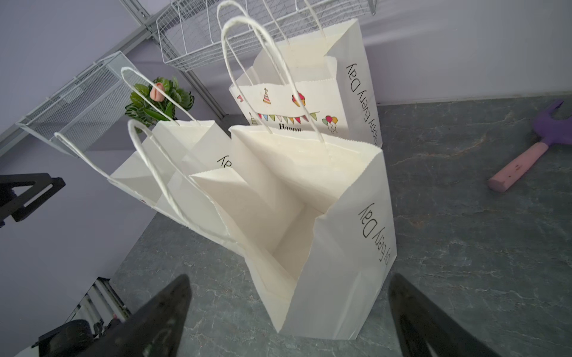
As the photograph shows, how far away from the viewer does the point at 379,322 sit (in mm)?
308

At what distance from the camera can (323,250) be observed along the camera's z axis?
16.0cm

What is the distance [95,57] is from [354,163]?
0.829 metres

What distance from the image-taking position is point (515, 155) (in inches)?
13.98

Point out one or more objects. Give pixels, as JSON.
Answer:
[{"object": "twisted paper handles", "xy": [239, 19]}]

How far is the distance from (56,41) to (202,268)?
0.693 meters

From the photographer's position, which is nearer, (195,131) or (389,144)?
(195,131)

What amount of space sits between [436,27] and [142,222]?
989 mm

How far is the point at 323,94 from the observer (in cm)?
25.7

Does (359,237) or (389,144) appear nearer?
(359,237)

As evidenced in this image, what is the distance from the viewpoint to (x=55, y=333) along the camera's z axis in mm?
371

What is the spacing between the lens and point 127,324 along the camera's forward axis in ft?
0.213

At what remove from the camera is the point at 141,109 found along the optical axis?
0.557m

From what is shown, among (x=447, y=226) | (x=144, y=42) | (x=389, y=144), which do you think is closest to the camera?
(x=447, y=226)

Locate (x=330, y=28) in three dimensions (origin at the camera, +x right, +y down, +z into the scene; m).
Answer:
(0.066, -0.209, 0.309)

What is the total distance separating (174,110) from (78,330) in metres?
0.502

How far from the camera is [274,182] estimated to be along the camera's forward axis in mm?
379

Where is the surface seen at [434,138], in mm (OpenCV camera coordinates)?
(321, -71, 438)
